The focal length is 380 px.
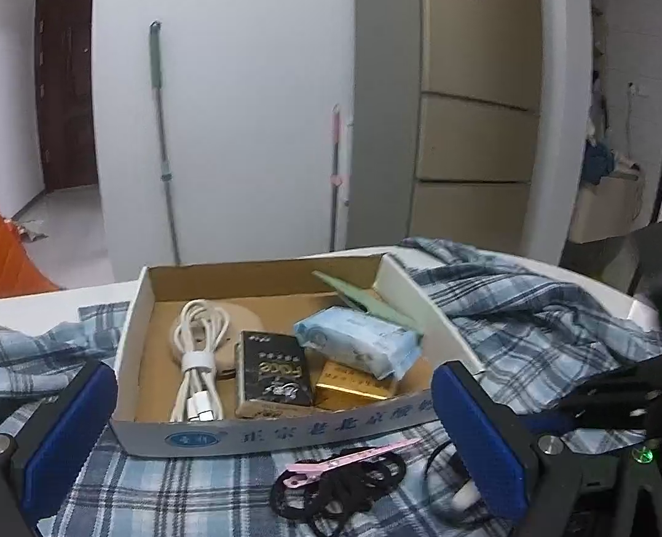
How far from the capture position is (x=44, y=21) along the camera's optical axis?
2.299 m

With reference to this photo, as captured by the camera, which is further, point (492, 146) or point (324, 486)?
point (492, 146)

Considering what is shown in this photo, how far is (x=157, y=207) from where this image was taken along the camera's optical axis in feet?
4.103

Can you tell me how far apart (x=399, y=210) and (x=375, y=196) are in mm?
166

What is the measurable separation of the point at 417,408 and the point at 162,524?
0.170 metres

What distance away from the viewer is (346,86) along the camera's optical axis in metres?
1.323

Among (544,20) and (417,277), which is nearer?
(417,277)

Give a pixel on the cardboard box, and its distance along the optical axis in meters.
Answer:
[276,432], 0.202 meters

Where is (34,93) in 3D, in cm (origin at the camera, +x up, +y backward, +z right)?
(176.9, -260.5, -290.3)

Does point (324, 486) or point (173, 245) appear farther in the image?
point (173, 245)

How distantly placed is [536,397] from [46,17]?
172.77 inches

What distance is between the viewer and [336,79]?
129.7cm

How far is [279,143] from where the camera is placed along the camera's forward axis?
4.364 feet

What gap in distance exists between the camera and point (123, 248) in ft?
4.162

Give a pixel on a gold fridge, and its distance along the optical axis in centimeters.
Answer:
(472,86), 95.7 centimeters

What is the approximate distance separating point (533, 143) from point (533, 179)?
0.336 m

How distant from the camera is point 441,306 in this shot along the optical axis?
1.225 feet

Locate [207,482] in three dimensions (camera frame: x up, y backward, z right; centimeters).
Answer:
(-12.8, -18.9, -6.8)

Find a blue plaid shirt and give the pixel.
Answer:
(214, 534)

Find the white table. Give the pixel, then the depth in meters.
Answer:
(30, 310), 0.304 meters

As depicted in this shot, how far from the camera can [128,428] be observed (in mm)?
175
